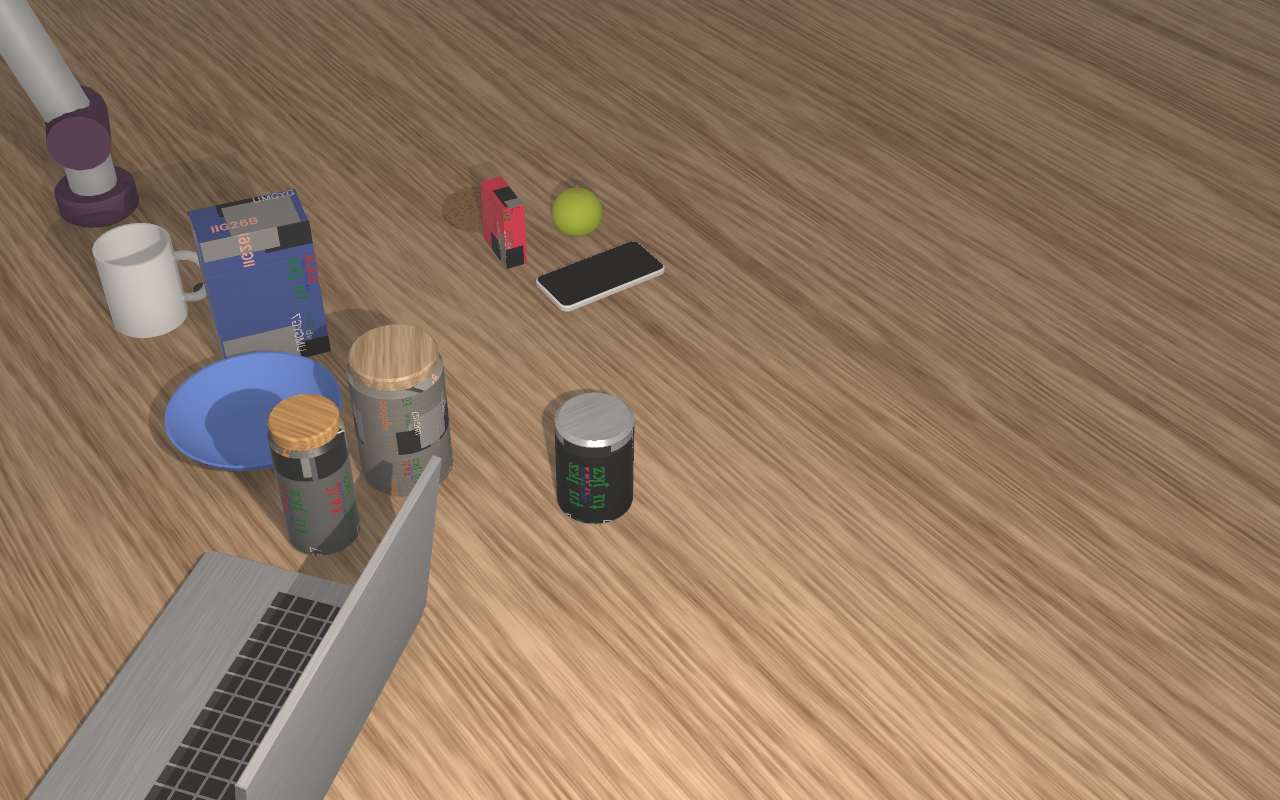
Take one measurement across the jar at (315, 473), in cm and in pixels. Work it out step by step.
True span ~ 6.4 cm
Edges: (277, 482), (350, 466)
Span in pixels = sqrt((350 - 277)**2 + (482 - 466)**2) = 75 px
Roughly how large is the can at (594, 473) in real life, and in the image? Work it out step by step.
True span ~ 12.5 cm
Edges: (594, 393), (594, 523)
Span in pixels = 523 - 393 = 130 px
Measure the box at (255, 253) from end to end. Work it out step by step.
True span ~ 16.5 cm
Edges: (244, 199), (276, 351)
Span in pixels = sqrt((276 - 244)**2 + (351 - 199)**2) = 155 px
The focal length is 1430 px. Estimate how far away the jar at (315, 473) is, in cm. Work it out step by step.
Distance from the camera = focal length * true span / span in pixels = 1430 * 6.4 / 75 = 122.0 cm
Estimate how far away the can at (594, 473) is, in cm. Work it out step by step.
Distance from the camera = focal length * true span / span in pixels = 1430 * 12.5 / 130 = 137.5 cm
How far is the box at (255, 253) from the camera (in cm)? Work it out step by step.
Distance from the camera = focal length * true span / span in pixels = 1430 * 16.5 / 155 = 152.2 cm
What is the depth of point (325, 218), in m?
1.735
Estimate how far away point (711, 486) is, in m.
1.405
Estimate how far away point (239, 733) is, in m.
1.166
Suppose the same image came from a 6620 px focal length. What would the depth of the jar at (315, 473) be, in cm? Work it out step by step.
Distance from the camera = focal length * true span / span in pixels = 6620 * 6.4 / 75 = 564.9 cm
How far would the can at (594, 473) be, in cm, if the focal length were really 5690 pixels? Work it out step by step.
Distance from the camera = focal length * true span / span in pixels = 5690 * 12.5 / 130 = 547.1 cm
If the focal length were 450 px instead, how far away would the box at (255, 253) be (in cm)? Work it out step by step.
Distance from the camera = focal length * true span / span in pixels = 450 * 16.5 / 155 = 47.9 cm
